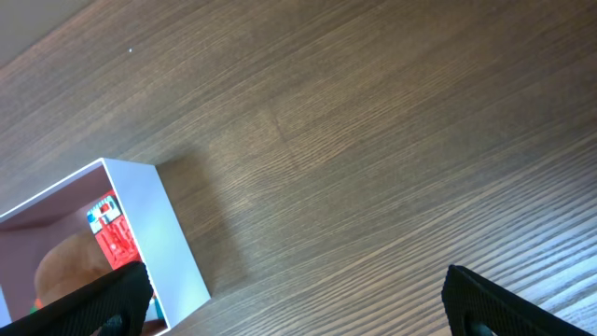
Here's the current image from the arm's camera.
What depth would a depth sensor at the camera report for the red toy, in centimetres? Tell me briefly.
33.3 cm or so.
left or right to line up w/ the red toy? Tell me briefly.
Easy: left.
